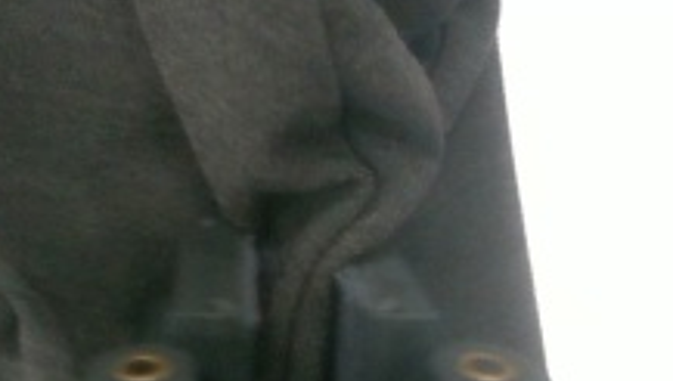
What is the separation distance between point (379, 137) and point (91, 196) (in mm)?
53

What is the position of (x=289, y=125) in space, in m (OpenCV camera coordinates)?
(-0.007, -0.009, 0.096)

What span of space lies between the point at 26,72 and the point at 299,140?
0.053 metres

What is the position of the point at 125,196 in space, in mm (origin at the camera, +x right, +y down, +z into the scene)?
(-38, 1, 117)

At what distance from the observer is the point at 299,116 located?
9.6cm

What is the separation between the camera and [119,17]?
11.1 cm

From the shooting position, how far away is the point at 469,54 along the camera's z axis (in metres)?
0.108

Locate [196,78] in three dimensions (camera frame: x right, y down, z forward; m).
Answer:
(-0.021, -0.017, 0.099)

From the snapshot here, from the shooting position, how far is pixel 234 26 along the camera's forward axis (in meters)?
0.095

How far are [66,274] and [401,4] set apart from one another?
0.075 metres

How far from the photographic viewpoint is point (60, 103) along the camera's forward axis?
11.3cm

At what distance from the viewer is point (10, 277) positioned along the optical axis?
0.389ft

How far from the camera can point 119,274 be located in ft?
0.392

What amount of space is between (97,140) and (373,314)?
0.062 m

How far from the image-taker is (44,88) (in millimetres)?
113

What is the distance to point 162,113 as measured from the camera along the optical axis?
0.376ft
